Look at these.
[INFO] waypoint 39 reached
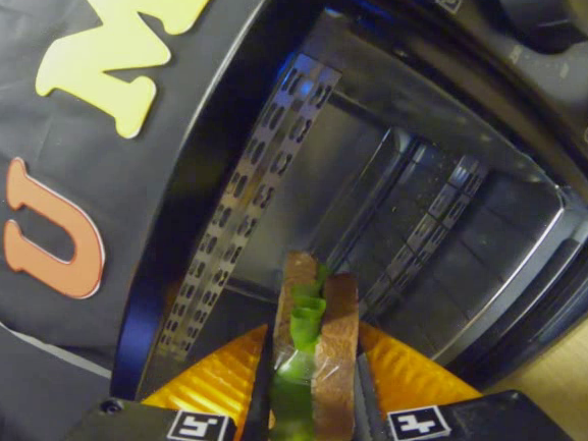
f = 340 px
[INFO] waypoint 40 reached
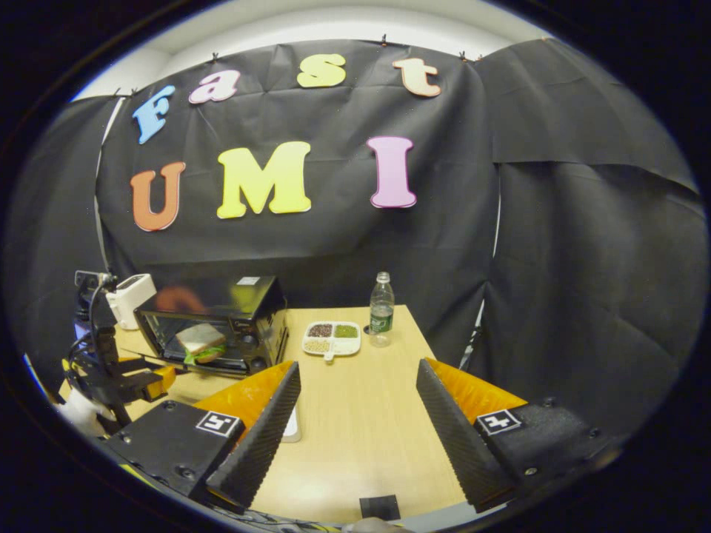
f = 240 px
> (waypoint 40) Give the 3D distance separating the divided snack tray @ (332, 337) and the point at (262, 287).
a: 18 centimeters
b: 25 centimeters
b
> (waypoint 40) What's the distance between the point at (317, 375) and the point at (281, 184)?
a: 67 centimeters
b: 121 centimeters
a
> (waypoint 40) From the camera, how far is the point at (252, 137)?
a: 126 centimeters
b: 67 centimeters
b
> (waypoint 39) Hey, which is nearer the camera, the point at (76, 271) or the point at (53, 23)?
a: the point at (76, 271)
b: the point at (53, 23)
b
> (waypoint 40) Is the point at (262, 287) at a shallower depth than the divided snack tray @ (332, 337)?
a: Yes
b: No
a
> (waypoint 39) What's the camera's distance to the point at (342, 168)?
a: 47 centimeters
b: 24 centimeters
a
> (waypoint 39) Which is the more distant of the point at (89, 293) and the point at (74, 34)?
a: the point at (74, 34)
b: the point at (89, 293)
b
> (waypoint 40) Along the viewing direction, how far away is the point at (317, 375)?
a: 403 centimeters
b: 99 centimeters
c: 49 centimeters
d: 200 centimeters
c
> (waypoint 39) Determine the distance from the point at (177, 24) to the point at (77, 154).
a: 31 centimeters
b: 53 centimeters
a
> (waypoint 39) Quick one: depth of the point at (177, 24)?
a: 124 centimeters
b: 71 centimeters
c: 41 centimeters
c
